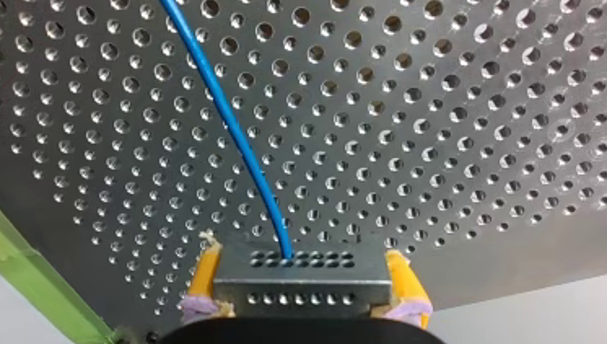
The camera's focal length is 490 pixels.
(1) How far off is the surface at column 531, row 127 from whoever took this picture, in m? No need to be exact. Just the number.
Solution: 0.28
(2) Tell me if the surface at column 523, row 110 is farther away than the dark grey connector at column 300, row 269.
Solution: yes
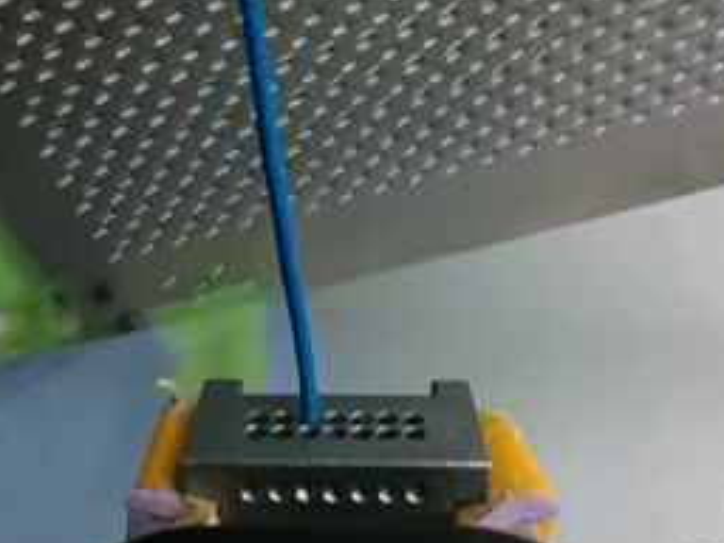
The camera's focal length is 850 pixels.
(3) How far off is the surface at column 516, row 346 from whoever took this picture, in m? No need to be exact. Just the number.
Solution: 0.99
(4) Tell me if the surface at column 219, row 117 is farther away than the grey connector at column 337, row 448.
Solution: yes
